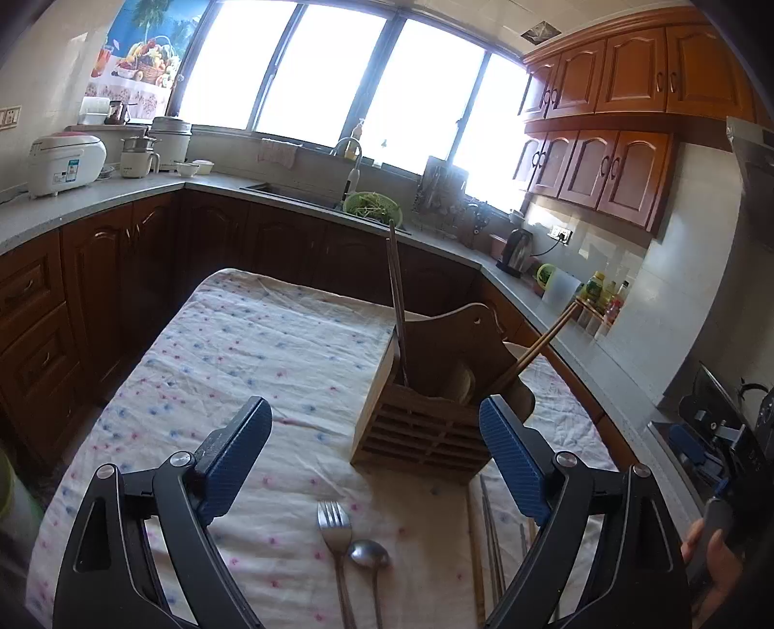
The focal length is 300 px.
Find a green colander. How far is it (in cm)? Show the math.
Location: (372, 206)
Edges: (345, 198), (402, 214)
Apparent size = √((402 - 345)² + (214 - 198)²) = 59 px
True size ≈ 29.7 cm
Distance from the camera = focal length · true size / apparent size = 300 · 29.7 / 59 = 151.0 cm
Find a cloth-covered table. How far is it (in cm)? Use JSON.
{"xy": [232, 349], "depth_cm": 37.3}
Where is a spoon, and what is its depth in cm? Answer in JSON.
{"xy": [368, 556], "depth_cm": 19.3}
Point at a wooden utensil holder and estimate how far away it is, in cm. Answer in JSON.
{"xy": [426, 411], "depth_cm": 24.4}
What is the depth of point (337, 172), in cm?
155.7
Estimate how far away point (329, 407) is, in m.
0.346
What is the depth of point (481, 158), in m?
1.719
